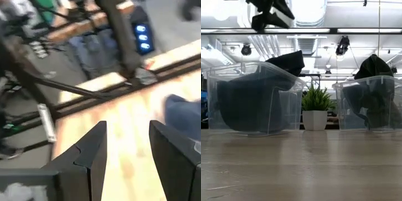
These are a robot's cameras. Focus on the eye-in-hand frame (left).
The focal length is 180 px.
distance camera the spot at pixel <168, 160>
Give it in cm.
approx. 7.9 cm

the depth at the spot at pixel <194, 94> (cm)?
approx. 61.6 cm

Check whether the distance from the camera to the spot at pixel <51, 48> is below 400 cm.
yes

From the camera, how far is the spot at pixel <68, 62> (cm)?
approx. 191.8 cm

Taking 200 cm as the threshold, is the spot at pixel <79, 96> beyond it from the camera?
no

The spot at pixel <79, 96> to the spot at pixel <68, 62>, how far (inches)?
approx. 46.1 in

